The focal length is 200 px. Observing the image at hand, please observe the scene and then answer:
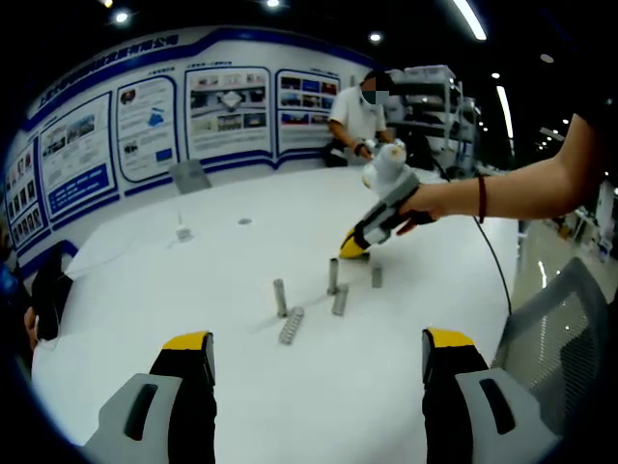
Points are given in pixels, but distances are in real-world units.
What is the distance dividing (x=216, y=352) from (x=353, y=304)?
19.5 cm

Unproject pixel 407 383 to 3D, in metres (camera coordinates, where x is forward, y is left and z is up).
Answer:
(0.160, -0.100, -0.155)

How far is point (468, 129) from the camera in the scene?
2.296m

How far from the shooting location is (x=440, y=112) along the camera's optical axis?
271.5 cm

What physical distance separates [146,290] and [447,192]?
52.3 centimetres

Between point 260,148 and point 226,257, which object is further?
point 260,148

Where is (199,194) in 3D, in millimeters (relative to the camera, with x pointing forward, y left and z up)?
(852, 544, 200)

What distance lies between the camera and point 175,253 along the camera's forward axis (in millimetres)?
390

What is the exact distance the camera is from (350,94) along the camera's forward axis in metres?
1.322

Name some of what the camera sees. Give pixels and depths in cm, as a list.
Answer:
- table [299, 213]: 59.0 cm
- pins [281, 297]: 23.9 cm

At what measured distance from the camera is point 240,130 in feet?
6.203

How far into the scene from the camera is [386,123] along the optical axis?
7.459 feet

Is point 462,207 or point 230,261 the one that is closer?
point 462,207

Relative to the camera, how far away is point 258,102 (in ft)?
6.056

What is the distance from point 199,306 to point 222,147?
2.070m

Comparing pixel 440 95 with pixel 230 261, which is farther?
pixel 440 95

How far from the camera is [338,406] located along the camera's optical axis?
5.77 inches

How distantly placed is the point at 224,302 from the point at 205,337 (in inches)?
8.11
